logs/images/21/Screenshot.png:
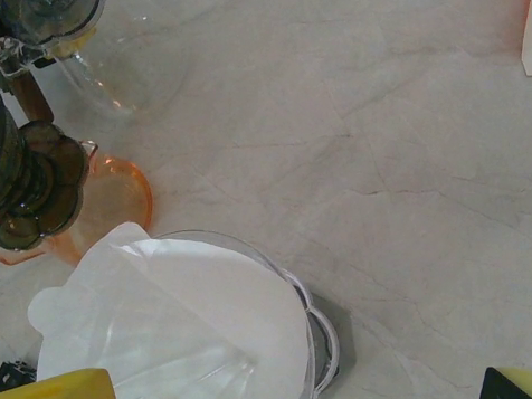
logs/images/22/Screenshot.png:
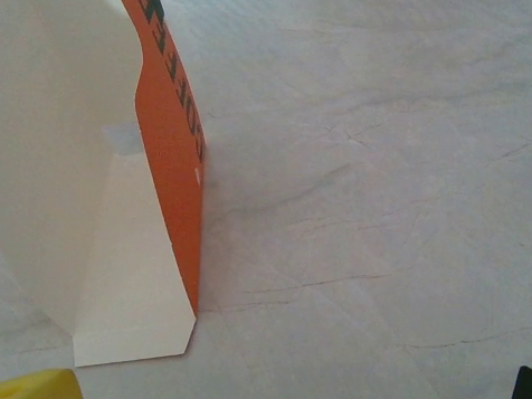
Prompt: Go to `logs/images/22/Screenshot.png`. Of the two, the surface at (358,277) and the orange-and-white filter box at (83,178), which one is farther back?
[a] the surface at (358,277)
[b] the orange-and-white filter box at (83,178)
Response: [b] the orange-and-white filter box at (83,178)

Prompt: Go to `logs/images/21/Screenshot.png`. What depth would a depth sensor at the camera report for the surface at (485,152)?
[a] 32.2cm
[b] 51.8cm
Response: [a] 32.2cm

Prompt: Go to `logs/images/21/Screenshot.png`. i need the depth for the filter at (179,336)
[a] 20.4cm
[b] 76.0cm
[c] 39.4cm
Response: [a] 20.4cm

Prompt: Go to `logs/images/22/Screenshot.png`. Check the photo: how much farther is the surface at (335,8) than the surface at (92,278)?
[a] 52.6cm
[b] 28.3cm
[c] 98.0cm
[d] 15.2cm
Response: [d] 15.2cm

